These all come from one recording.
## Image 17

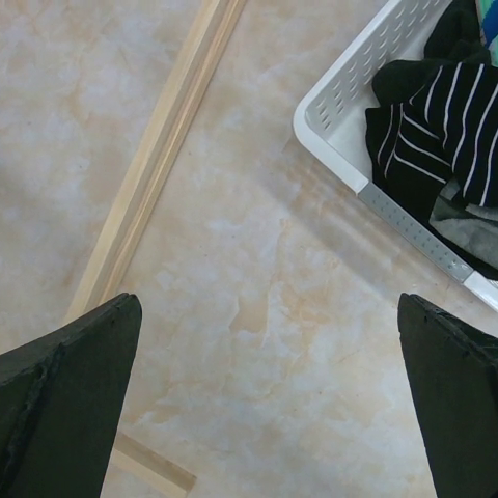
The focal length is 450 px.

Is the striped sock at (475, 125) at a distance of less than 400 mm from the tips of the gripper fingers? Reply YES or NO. YES
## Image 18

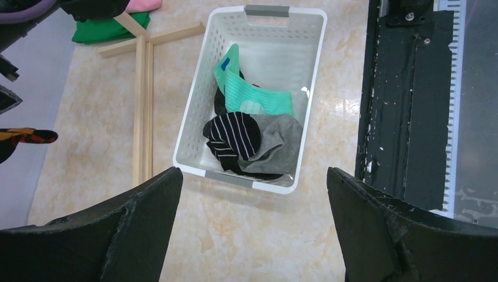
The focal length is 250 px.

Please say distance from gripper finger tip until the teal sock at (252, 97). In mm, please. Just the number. 310
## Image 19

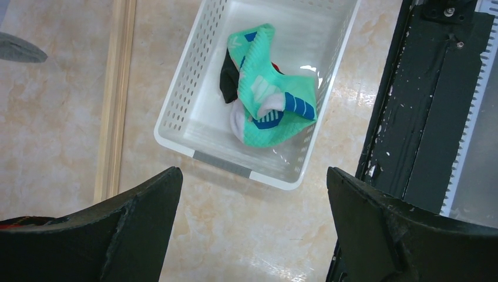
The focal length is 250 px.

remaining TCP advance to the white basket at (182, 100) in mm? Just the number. 212
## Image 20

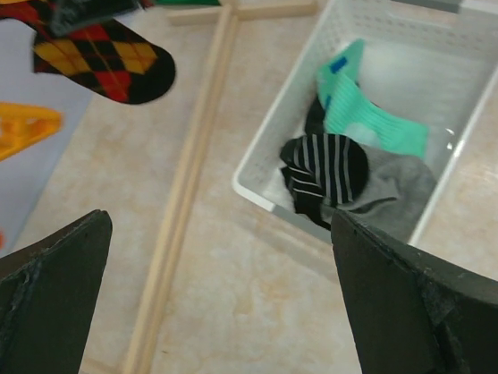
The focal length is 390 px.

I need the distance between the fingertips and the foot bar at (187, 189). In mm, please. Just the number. 421
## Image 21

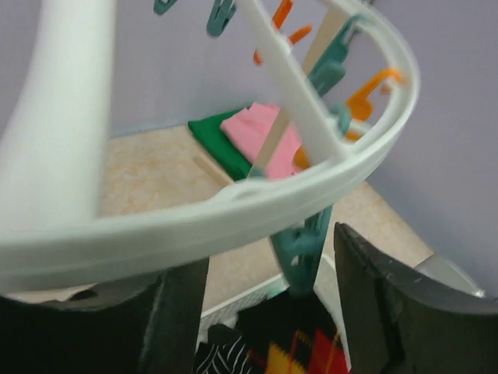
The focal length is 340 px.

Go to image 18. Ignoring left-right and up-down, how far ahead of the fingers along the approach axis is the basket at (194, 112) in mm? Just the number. 250
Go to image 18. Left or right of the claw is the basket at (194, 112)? left
